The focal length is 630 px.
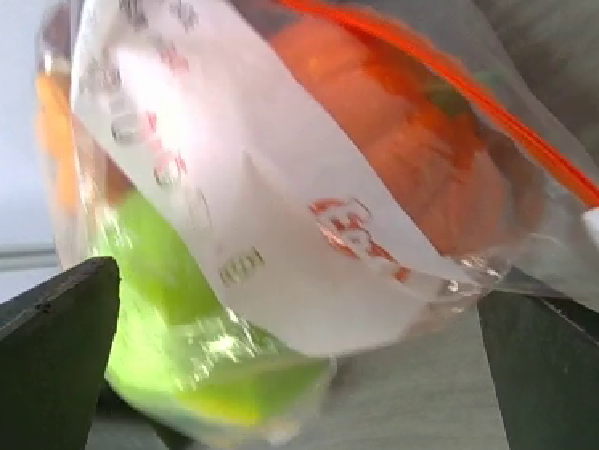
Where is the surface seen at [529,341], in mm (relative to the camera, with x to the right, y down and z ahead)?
(42, 21, 115)

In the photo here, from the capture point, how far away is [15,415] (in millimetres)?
100

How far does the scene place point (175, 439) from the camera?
0.750ft

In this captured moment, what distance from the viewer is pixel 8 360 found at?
0.319ft

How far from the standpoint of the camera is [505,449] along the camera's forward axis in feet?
0.645

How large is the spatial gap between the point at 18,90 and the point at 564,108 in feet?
1.393

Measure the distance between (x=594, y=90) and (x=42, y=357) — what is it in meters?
0.144

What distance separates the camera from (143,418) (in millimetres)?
227

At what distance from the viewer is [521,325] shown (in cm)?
12.0

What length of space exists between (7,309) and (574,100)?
145 millimetres

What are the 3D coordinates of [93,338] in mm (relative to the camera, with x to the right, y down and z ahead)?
(-44, 24, 135)

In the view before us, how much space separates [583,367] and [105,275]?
0.099m

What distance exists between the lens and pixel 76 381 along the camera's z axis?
126 millimetres

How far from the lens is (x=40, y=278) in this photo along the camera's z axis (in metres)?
0.877

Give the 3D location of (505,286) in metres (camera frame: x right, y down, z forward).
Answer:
(0.042, 0.013, 0.129)

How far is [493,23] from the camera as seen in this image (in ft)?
0.619
